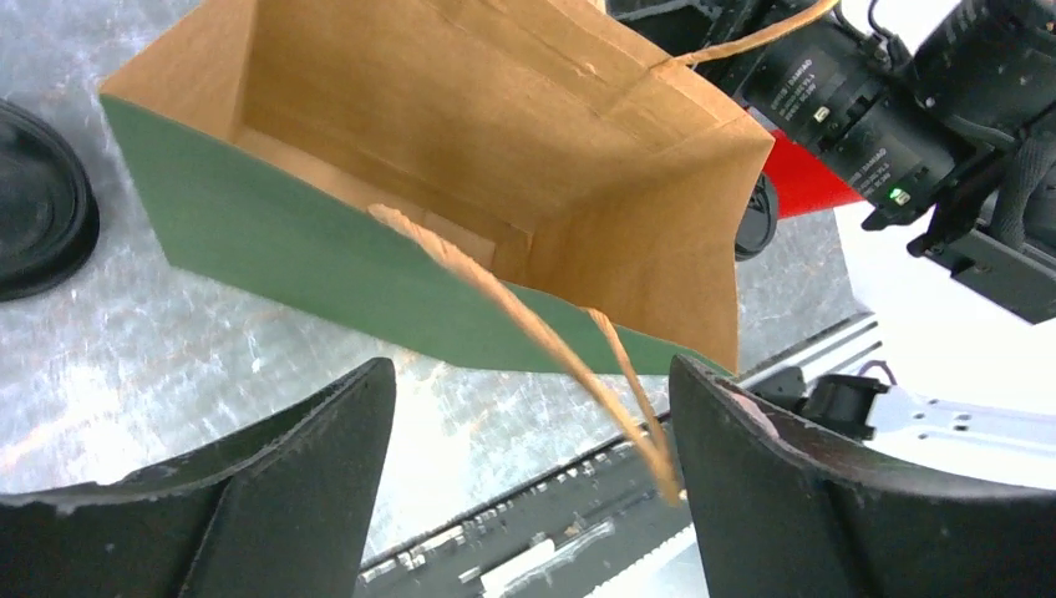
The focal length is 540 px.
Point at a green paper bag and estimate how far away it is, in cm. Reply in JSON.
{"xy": [478, 112], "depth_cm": 27.4}
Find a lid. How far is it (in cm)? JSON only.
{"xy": [49, 223], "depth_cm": 27.5}
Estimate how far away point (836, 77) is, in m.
0.261
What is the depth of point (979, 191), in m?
0.250
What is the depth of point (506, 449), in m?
0.456
